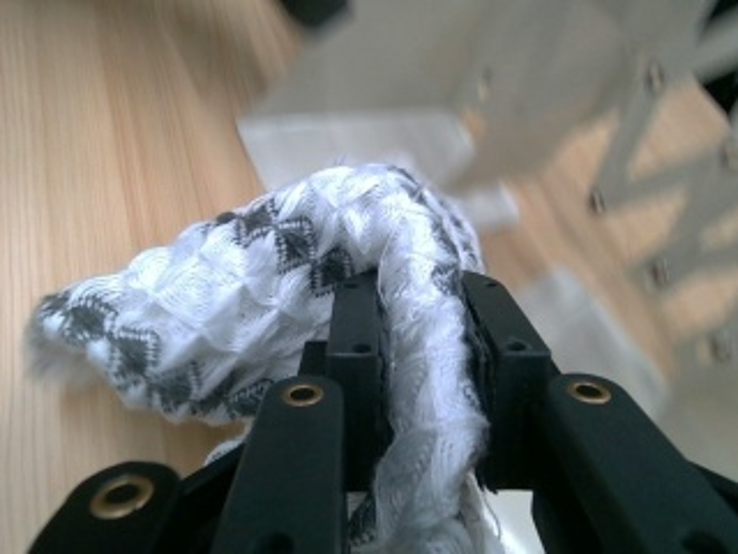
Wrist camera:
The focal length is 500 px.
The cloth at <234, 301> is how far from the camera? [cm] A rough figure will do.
11 centimetres
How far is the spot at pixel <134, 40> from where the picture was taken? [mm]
248 millimetres
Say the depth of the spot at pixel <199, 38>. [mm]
265 millimetres
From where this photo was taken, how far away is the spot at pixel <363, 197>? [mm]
100 millimetres
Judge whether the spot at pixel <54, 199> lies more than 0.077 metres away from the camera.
Yep
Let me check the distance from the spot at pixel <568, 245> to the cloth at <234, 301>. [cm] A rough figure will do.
22 centimetres
